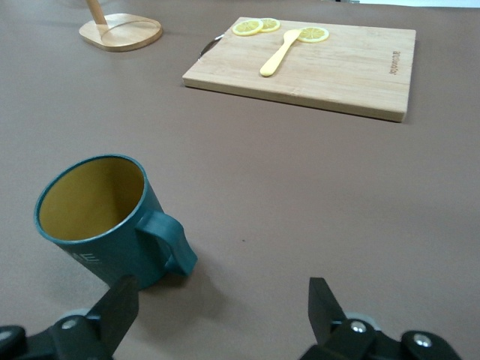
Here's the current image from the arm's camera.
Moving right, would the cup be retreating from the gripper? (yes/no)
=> No
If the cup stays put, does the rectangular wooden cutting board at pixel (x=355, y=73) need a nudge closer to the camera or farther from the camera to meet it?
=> closer
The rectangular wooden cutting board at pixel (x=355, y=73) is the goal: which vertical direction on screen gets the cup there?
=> up
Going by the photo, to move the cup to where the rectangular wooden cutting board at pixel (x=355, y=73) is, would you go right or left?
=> right
